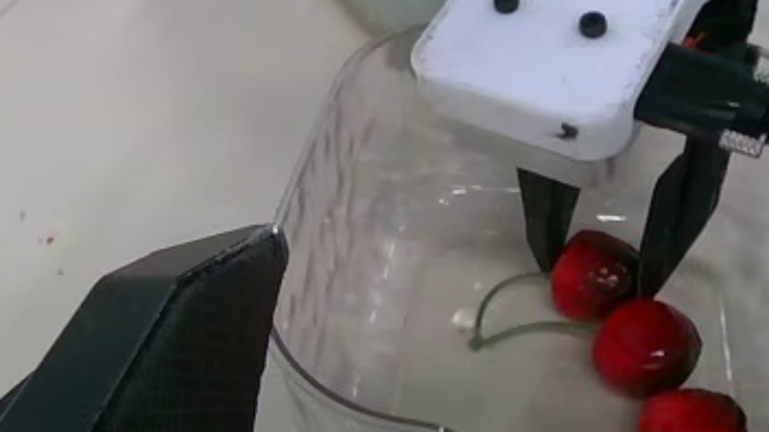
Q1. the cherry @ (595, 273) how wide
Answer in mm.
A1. Roughly 26 millimeters

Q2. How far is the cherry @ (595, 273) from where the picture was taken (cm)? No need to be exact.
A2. Roughly 27 centimeters

